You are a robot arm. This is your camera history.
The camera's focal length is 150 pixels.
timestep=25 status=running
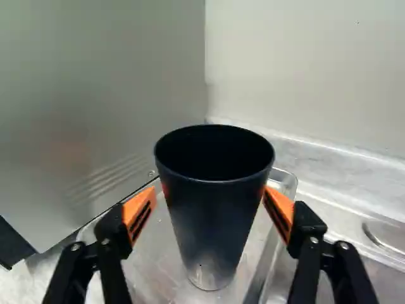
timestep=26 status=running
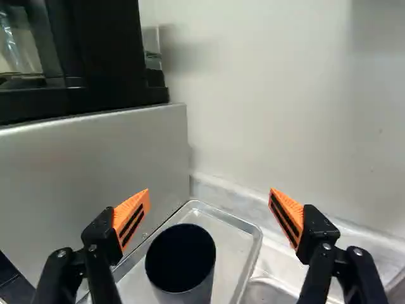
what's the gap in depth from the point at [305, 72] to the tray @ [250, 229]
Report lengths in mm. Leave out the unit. 118
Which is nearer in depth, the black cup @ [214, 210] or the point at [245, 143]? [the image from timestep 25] black cup @ [214, 210]
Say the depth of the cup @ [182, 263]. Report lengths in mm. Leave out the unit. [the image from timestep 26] 247
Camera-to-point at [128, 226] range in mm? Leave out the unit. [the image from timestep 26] 131
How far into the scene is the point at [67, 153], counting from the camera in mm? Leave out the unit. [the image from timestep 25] 166
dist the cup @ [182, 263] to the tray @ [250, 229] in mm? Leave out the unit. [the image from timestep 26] 221
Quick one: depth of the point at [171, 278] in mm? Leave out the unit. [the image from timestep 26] 240
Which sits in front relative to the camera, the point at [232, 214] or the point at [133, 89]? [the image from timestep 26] point at [133, 89]
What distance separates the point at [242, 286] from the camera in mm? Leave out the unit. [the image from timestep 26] 282
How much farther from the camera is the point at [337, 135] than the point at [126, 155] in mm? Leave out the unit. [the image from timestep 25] 68
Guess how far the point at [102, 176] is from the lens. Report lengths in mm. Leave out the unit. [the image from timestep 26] 234
